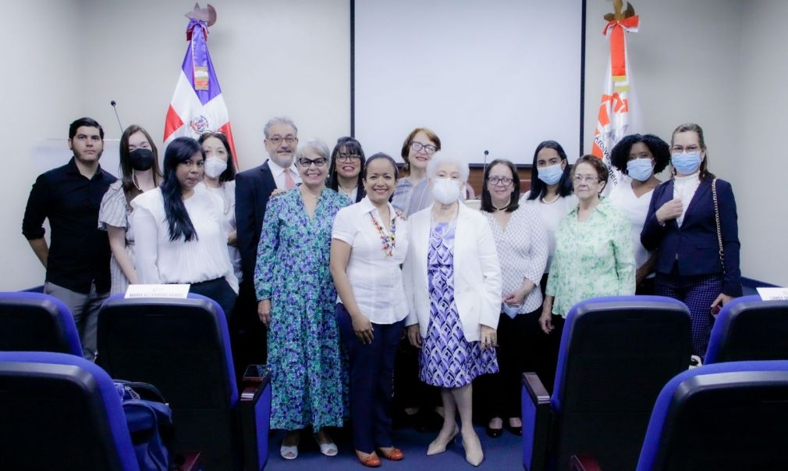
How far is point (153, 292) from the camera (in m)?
1.80
